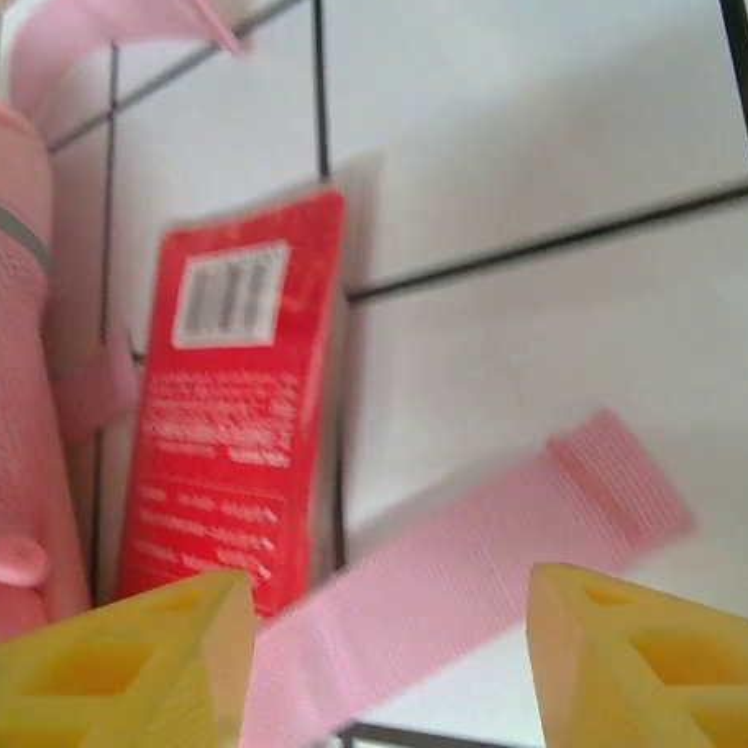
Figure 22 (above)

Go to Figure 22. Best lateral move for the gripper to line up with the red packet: left.
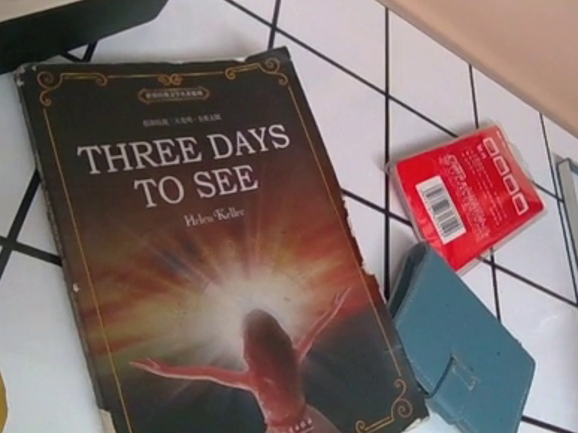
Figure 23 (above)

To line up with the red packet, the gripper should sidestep right.
